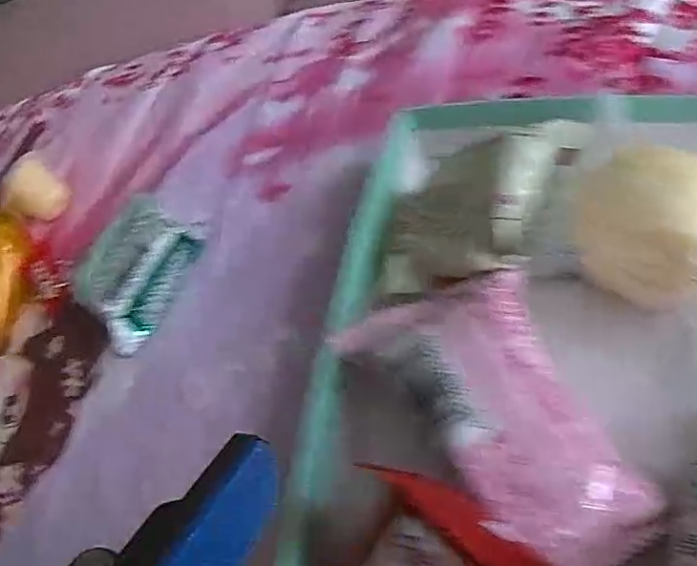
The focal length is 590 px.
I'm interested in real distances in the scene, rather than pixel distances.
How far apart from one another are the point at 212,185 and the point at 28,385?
0.512 feet

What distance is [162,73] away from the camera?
415 millimetres

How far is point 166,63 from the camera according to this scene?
423mm

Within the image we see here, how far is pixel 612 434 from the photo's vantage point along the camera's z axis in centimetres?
17.1

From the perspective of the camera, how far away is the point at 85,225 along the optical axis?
0.349 m

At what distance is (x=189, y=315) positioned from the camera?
0.273 meters

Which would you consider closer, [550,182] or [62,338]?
[550,182]

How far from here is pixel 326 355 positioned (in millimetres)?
200

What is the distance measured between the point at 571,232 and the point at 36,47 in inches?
28.90

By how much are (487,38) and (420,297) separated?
0.175m

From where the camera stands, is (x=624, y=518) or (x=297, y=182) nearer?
(x=624, y=518)

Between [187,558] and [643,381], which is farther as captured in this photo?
[643,381]

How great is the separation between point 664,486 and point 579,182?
103mm

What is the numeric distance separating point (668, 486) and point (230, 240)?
0.222 meters

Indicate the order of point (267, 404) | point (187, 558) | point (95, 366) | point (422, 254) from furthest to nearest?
point (95, 366), point (267, 404), point (422, 254), point (187, 558)

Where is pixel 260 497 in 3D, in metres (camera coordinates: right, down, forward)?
(-0.018, 0.040, 0.106)

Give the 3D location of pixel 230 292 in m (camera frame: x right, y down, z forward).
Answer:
(-0.055, 0.005, 0.270)

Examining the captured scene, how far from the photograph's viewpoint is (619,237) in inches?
6.81

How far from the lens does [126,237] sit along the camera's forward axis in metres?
0.285

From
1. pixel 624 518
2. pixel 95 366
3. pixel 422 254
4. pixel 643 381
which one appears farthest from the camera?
pixel 95 366

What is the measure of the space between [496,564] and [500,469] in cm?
3.5

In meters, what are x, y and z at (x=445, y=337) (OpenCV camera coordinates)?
(0.028, 0.016, 0.172)

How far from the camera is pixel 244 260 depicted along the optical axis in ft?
0.910
